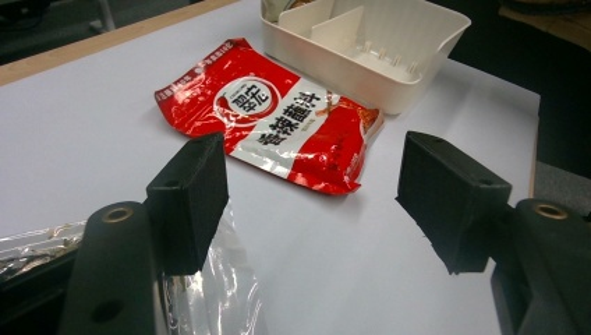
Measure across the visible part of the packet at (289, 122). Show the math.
Actual span ≈ 20.8 cm
Opposite edges: (185, 73), (362, 156)
Span in pixels = sqrt((362 - 185)^2 + (156 - 73)^2) = 195 px
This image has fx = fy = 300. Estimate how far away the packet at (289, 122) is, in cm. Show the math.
Distance = focal length * actual span / span in pixels = 300 * 20.8 / 195 = 32.0 cm
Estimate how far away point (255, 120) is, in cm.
31.1
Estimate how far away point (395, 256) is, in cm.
24.0
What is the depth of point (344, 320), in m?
0.20
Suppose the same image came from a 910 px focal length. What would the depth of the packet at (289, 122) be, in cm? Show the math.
Distance = focal length * actual span / span in pixels = 910 * 20.8 / 195 = 97.1 cm
